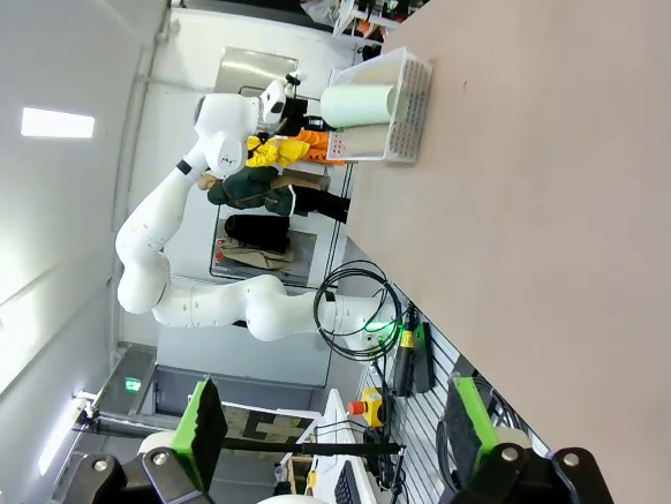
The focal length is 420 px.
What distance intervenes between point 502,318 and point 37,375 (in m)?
3.243

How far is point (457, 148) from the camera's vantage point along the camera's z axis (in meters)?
0.592

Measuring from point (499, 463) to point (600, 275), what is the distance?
280 mm

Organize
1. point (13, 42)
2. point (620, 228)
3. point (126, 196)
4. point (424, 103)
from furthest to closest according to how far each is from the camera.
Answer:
point (126, 196) → point (13, 42) → point (424, 103) → point (620, 228)

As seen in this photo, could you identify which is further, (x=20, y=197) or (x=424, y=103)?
(x=20, y=197)

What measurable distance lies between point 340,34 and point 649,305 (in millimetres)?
3694

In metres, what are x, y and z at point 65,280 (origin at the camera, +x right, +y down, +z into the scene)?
(-2.126, 0.212, 2.810)

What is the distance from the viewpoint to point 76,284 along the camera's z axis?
305.0 cm

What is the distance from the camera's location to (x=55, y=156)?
233.6 centimetres

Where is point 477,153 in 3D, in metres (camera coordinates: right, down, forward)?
(0.191, -0.132, 0.531)

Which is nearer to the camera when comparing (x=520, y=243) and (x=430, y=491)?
(x=520, y=243)

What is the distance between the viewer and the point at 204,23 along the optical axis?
370.4 centimetres

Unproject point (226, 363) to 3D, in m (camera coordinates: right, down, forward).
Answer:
(-1.245, 1.274, 4.553)

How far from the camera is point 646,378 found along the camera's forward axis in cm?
23.2

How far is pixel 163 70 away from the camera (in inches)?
148.07

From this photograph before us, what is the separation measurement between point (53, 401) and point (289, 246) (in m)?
2.789

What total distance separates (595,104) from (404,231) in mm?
465

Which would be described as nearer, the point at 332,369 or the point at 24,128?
the point at 24,128

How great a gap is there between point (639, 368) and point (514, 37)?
42.3 cm

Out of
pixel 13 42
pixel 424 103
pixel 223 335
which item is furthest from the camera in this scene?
pixel 223 335

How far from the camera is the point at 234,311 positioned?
1.019 m

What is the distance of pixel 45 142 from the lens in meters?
2.161

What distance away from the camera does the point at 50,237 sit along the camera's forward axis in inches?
97.04
